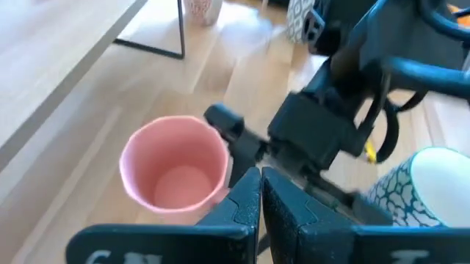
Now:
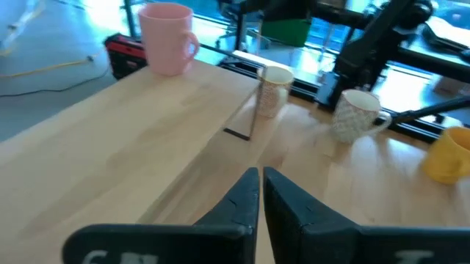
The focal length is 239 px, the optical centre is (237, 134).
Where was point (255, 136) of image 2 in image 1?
[191, 51]
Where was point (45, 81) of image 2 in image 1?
out of view
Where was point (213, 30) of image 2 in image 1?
out of view
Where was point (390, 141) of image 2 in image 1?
hidden
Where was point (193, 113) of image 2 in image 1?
[51, 15]
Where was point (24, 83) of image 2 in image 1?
out of view
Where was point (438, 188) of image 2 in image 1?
hidden
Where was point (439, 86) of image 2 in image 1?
out of view
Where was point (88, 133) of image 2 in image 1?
out of view
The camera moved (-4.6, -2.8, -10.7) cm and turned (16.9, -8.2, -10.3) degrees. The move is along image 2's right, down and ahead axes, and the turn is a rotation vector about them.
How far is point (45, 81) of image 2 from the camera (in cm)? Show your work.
In image 1: out of view, so can't triangulate
Depth ≈ 206.9 cm
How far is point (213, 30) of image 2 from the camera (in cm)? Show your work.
In image 1: out of view, so can't triangulate
Depth ≈ 294.2 cm
